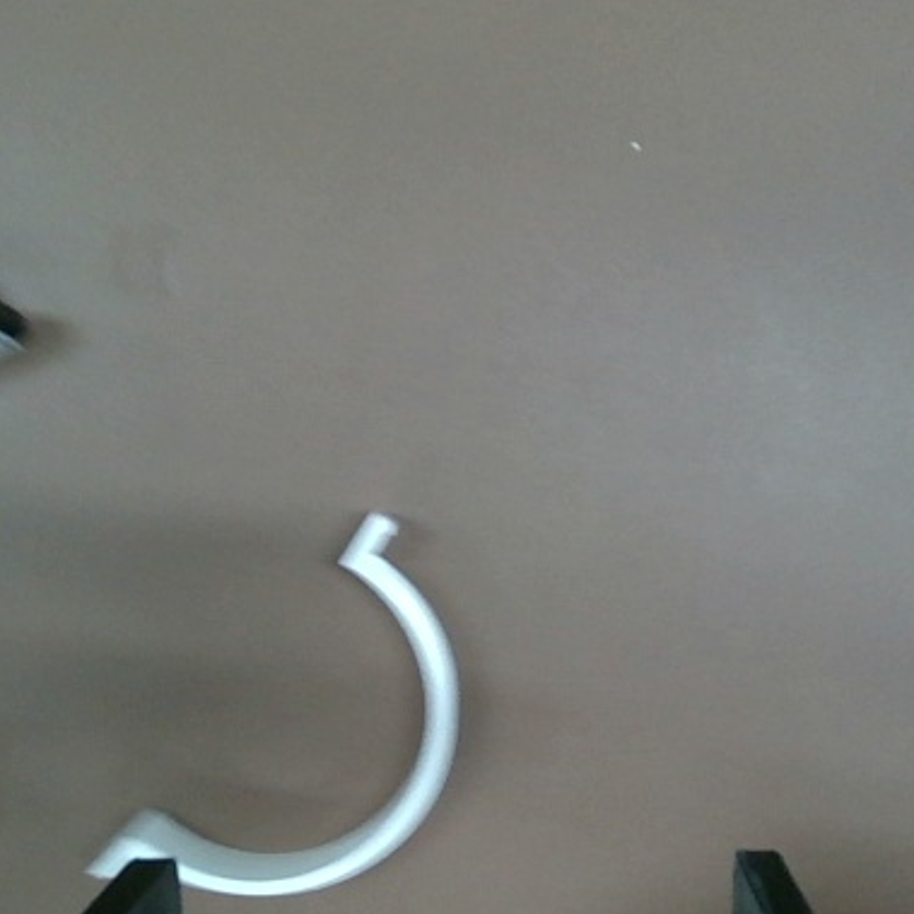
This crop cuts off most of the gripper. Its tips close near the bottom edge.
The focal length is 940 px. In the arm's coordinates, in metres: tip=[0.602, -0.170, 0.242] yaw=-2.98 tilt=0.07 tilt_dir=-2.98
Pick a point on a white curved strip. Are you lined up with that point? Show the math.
White curved strip: pixel (211, 866)
Going straight down, the gripper lands at: (460, 611)
Error right in the picture ~ -0.112 m
Error up in the picture ~ -0.106 m
Picture right, in the arm's axes = (cos(yaw), sin(yaw)) = (cos(-2.98), sin(-2.98)) = (-0.987, -0.161)
Picture up, in the arm's axes = (-sin(yaw), cos(yaw)) = (0.161, -0.987)
Move = error right * picture right + error up * picture up = -0.112 * (-0.987, -0.161) + (-0.106) * (0.161, -0.987) = (0.093, 0.123) m
New position = tip + move = (0.602, -0.170) + (0.093, 0.123) = (0.695, -0.047) m
Distance to move = sqrt(0.093**2 + 0.123**2) = 0.154 m
Lined up (within 0.02 m)? 0.154 >= 0.02, so no
